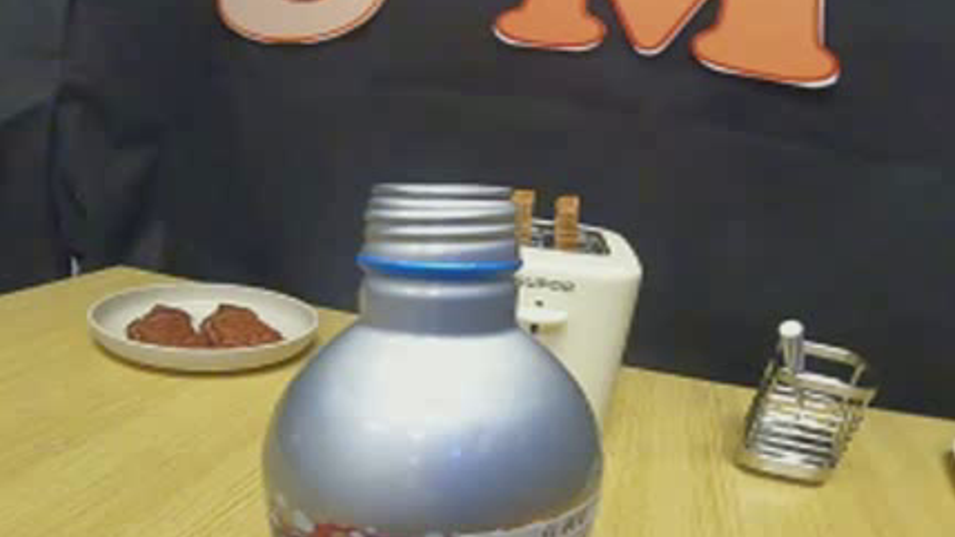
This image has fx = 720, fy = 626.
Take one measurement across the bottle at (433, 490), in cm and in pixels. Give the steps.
True span ~ 5.7 cm
Opposite edges: (268, 490), (597, 490)
Apparent span = 597 - 268 = 329 px
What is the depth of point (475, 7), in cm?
75.2
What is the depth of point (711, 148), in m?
0.664
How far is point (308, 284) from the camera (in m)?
0.915
